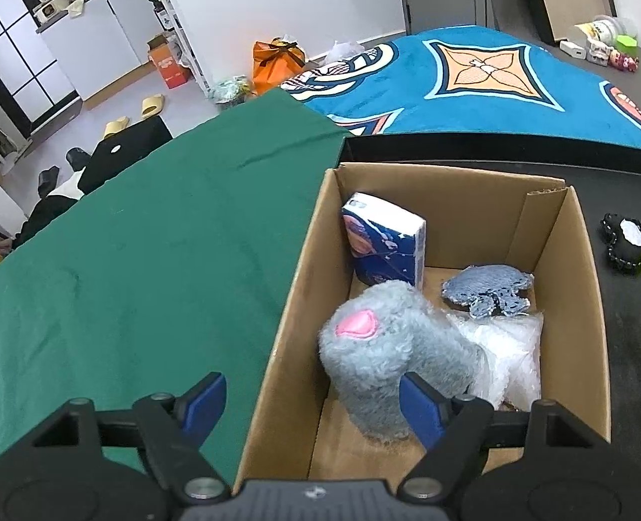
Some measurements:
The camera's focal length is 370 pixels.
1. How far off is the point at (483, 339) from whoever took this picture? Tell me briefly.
About 0.191 metres from the camera.
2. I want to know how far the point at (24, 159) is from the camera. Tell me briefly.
Around 2.053 metres.
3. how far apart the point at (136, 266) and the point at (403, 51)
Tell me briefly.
About 0.497 metres, straight-line.
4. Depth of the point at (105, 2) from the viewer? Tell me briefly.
Around 1.628 metres.
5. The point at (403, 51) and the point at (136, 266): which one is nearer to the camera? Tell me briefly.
Should be the point at (136, 266).
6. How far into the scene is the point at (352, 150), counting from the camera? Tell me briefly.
It's 0.375 metres away.
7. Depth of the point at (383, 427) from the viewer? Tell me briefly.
The depth is 0.178 metres.
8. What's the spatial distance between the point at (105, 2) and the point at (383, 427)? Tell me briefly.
Looks like 2.642 metres.
